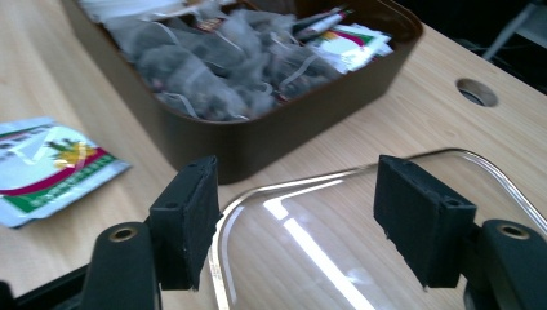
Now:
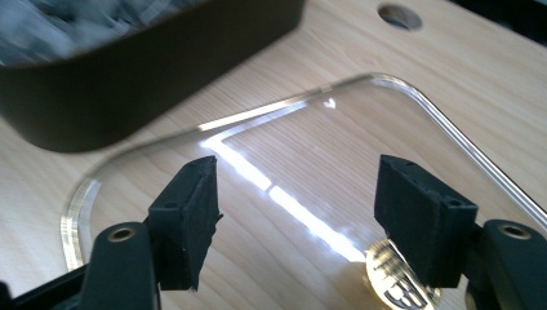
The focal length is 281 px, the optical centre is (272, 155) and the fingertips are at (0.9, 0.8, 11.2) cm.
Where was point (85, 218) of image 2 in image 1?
[225, 255]
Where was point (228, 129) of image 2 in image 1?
[332, 181]
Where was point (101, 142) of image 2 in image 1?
[230, 179]
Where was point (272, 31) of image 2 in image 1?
[368, 97]
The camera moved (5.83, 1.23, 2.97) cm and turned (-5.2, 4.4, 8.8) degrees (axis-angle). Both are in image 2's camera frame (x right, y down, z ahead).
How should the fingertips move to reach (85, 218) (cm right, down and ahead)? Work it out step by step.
Match in image 1: (225, 255)
Lens distortion: small
With the camera's turn undone = (225, 255) rotated by (5.2, -4.4, -8.8) degrees = (218, 236)
Disparity in x = 218 − 85 = 133 px
Pixels from centre = 218 − 272 = -54 px
Depth = (focal length × move right − pixels from centre × move ahead) / disparity = (281 × 5.83 − (-54) × 2.97) / 133 = (1638.23 − (-160.38)) / 133 = 1798.61 / 133 = 13.5 cm
Right of the camera = (x − centre x) × depth / focal length = (85 − 272) × 13.5 / 281 = -9.0 cm
Down from the camera = (y − centre y) × depth / focal length = (218 − 155) × 13.5 / 281 = 3.0 cm
From the fingertips = (right, down, depth) − fingertips = (-9.0, 3.0, 13.5) − (0.9, 0.8, 11.2) = (-9.9, 2.2, 2.3) cm
Is that point where the fingertips would close? no
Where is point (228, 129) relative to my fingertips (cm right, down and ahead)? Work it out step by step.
Match in image 1: (332, 181)
Lens distortion: small
With the camera's turn undone = (332, 181) rotated by (5.2, -4.4, -8.8) degrees = (311, 148)
Disparity in x = 311 − 228 = 83 px
Pixels from centre = 311 − 272 = 39 px
Depth = (focal length × move right − pixels from centre × move ahead) / disparity = (281 × 5.83 − 39 × 2.97) / 83 = (1638.23 − 115.83) / 83 = 1522.4 / 83 = 18.3 cm
Right of the camera = (x − centre x) × depth / focal length = (228 − 272) × 18.3 / 281 = -2.9 cm
Down from the camera = (y − centre y) × depth / focal length = (129 − 155) × 18.3 / 281 = -1.7 cm
From the fingertips = (right, down, depth) − fingertips = (-2.9, -1.7, 18.3) − (0.9, 0.8, 11.2) = (-3.8, -2.5, 7.1) cm
Is that point where the fingertips would close? no
